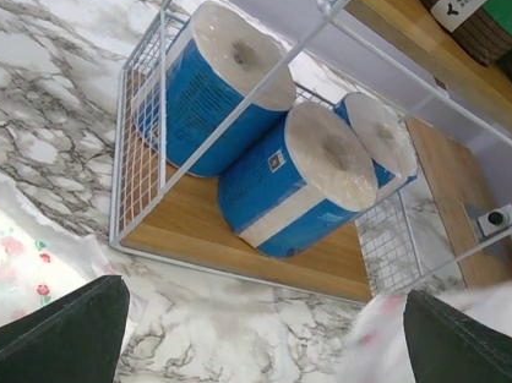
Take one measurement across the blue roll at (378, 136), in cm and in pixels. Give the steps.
Physical span ≈ 11.3 cm
Opposite edges: (357, 93), (402, 186)
Apparent span = √((402 - 357)² + (186 - 93)²) = 103 px
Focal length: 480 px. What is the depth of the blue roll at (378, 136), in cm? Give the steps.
Depth = focal length · physical span / apparent span = 480 · 11.3 / 103 = 52.7 cm
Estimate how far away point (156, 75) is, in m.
0.39
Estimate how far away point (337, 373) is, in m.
0.47
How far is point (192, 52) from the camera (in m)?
0.36
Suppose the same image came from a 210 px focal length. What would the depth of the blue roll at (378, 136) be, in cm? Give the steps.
Depth = focal length · physical span / apparent span = 210 · 11.3 / 103 = 23.0 cm
